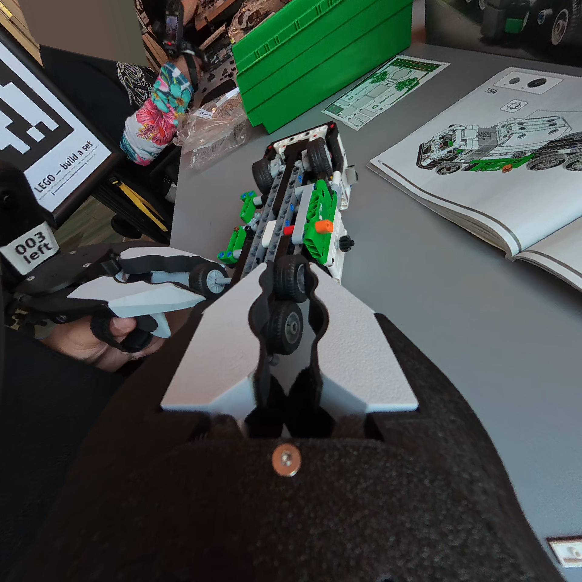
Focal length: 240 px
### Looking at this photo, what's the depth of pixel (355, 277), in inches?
Approximately 9.1 inches.

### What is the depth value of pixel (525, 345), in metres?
Estimated at 0.154 metres.

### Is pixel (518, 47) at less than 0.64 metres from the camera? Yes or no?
Yes

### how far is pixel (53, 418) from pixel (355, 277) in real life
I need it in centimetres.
Close to 27.0 centimetres.

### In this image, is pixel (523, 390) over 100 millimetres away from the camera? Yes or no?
Yes

